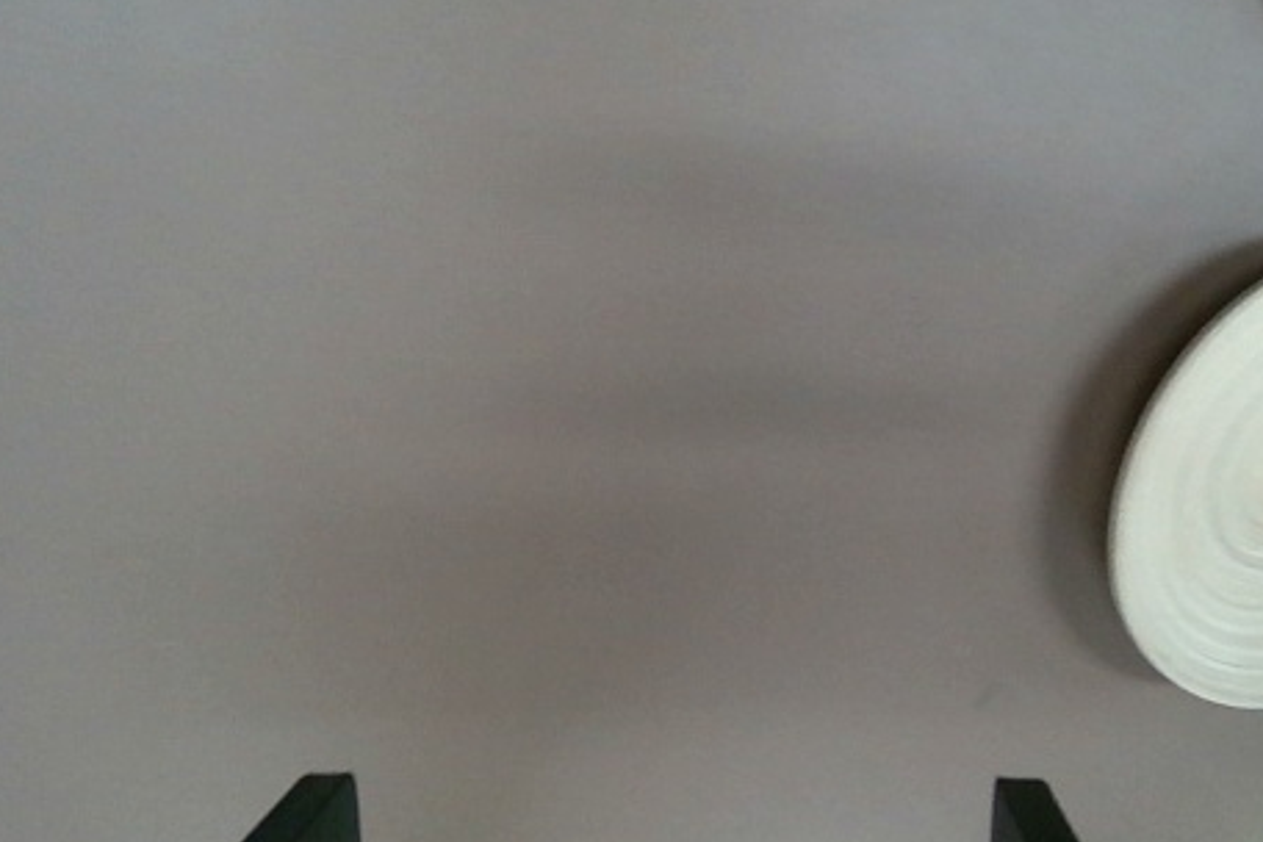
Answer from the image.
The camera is 19.9 inches above the tabletop.
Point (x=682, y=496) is 0.0 inches above the tabletop.
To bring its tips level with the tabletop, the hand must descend 14.8 inches.
